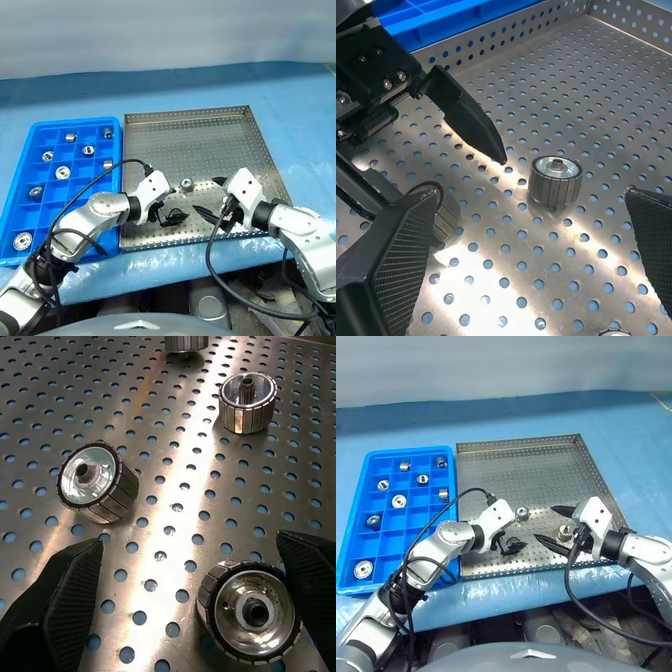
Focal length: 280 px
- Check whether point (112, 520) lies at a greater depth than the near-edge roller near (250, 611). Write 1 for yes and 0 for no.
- 1
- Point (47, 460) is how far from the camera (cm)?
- 16.0 cm.
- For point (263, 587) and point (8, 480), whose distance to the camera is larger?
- Point (8, 480).
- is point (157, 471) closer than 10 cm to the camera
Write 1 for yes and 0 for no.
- 0
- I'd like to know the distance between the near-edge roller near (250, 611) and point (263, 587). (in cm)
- 1.2 cm.
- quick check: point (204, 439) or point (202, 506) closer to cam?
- Point (202, 506).
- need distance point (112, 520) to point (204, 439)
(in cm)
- 8.3 cm.
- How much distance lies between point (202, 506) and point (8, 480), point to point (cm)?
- 10.7 cm.
